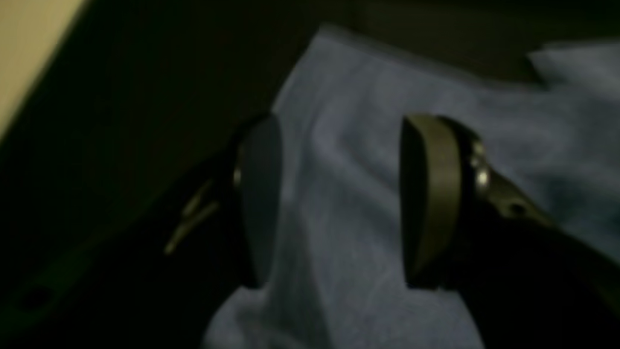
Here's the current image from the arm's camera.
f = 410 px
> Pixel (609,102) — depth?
It's roughly 26.3 centimeters from the lens.
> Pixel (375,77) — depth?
It's roughly 28.0 centimeters from the lens.
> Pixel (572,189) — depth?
It's roughly 21.9 centimeters from the lens.
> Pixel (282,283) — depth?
It's roughly 19.9 centimeters from the lens.
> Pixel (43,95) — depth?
It's roughly 26.2 centimeters from the lens.
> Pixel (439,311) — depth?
It's roughly 19.1 centimeters from the lens.
